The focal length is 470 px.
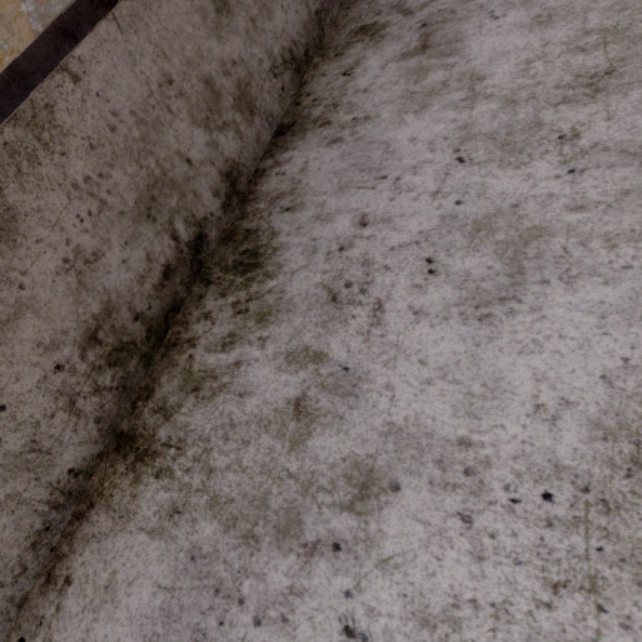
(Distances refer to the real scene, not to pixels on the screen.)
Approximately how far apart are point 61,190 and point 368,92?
134 cm

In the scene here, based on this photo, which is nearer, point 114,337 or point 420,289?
point 420,289

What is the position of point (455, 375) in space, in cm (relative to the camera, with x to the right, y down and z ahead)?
(31, 12, 117)

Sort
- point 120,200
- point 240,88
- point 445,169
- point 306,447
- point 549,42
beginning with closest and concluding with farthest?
1. point 306,447
2. point 120,200
3. point 445,169
4. point 549,42
5. point 240,88

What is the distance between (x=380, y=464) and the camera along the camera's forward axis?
3.68 feet

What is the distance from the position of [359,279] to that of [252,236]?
1.73 feet

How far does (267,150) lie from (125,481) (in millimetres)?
1447

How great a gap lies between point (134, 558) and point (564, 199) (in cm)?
147

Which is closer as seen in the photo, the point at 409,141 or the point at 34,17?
the point at 409,141

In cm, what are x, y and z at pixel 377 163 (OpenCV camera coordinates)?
(20, -57, 171)

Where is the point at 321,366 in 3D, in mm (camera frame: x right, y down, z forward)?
(-6, 121, 1325)

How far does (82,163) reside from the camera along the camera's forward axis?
130 cm

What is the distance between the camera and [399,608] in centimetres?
96

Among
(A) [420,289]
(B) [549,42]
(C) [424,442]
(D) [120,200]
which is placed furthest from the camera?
(B) [549,42]

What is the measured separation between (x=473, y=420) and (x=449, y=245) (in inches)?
20.4

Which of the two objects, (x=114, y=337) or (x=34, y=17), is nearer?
(x=114, y=337)

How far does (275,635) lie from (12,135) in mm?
1320

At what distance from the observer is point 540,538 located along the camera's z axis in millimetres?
942

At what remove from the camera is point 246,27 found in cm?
190

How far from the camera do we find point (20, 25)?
12.6ft

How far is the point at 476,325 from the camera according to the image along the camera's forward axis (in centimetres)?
122

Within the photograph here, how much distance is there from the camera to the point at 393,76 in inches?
78.0

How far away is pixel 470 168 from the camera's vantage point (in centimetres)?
151
